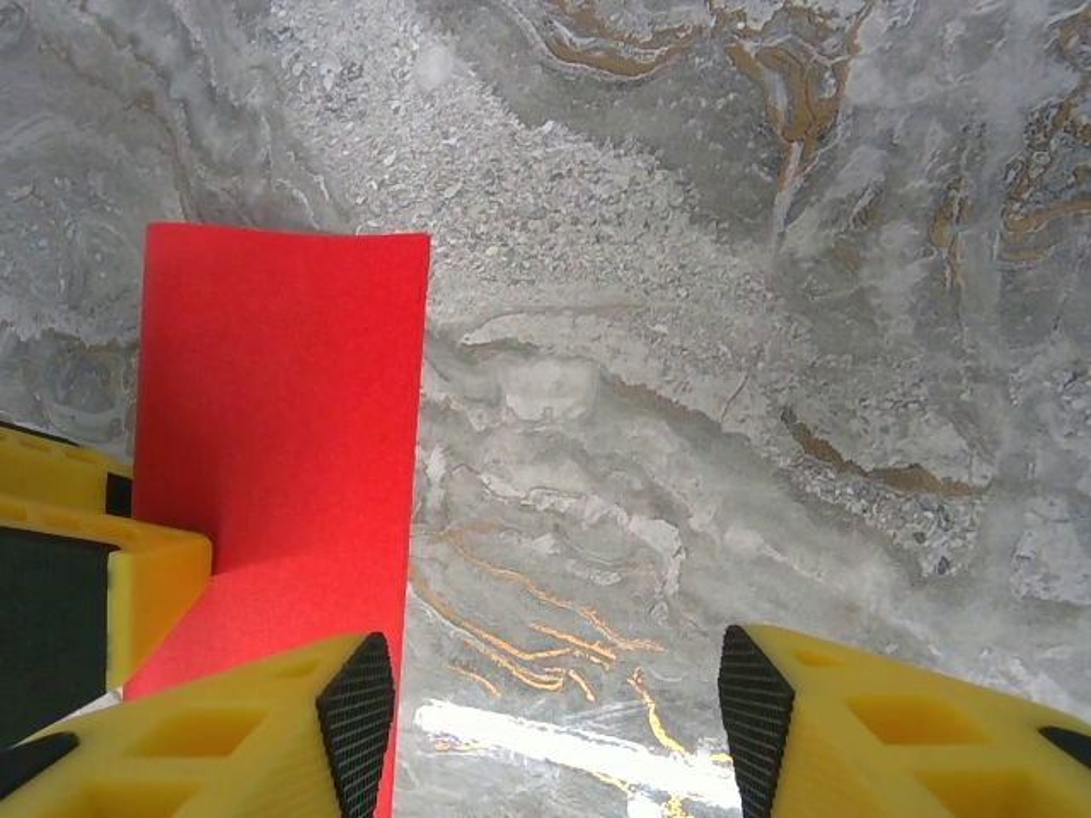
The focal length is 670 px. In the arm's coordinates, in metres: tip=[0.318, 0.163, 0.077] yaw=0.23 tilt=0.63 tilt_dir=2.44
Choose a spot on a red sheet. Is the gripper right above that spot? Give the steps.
Red sheet: at (282, 392)
Going straight down, the gripper lands at: (666, 577)
Gap right in the picture ~ -0.105 m
Gap up in the picture ~ 0.046 m
Picture right, in the arm's axes = (cos(yaw), sin(yaw)) = (cos(0.23), sin(0.23)) = (0.974, 0.228)
Picture up, in the arm's axes = (-sin(yaw), cos(yaw)) = (-0.228, 0.974)
Move = gap right * picture right + gap up * picture up = -0.105 * (0.974, 0.228) + 0.046 * (-0.228, 0.974) = (-0.113, 0.021) m
Target = tip + move = (0.318, 0.163) + (-0.113, 0.021) = (0.205, 0.184) m
Length of the move = sqrt((-0.113)**2 + 0.021**2) = 0.115 m
Lined up (within 0.02 m)? 0.115 >= 0.02, so no
